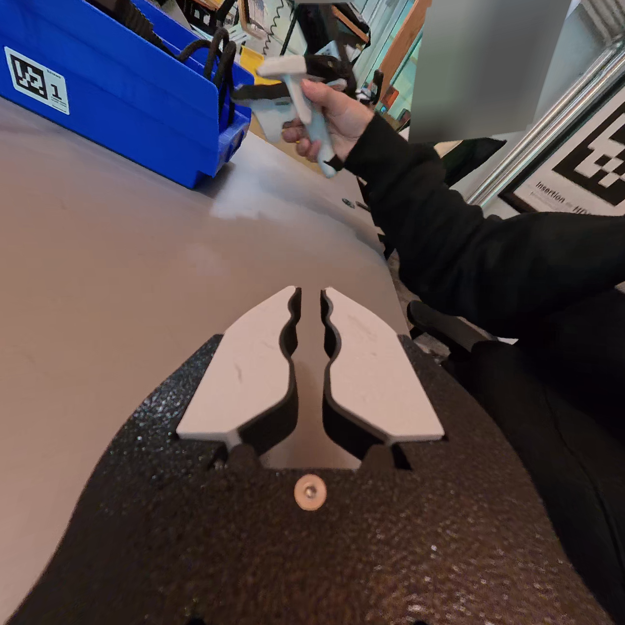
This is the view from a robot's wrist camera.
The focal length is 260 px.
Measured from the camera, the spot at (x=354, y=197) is 627 millimetres away.
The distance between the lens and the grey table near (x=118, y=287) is 173 millimetres.
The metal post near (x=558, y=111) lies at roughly 2784 millimetres from the camera.
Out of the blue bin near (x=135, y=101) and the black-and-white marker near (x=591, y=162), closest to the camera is the blue bin.
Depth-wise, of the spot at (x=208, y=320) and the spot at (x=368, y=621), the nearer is the spot at (x=368, y=621).
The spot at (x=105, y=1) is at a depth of 217 millimetres.
